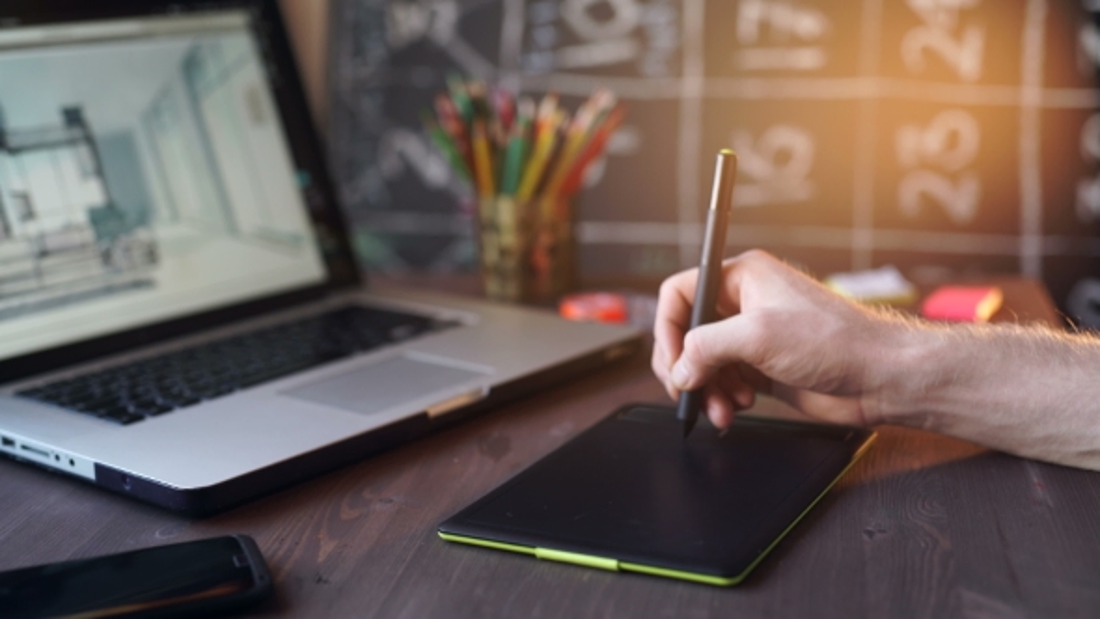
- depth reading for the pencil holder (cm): 124.4
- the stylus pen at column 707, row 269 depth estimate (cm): 91.6
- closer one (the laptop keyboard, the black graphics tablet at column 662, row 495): black graphics tablet
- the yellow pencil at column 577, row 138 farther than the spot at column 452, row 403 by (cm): 28.9
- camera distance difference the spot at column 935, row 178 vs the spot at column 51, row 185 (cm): 36.2
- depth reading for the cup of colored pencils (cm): 124.3
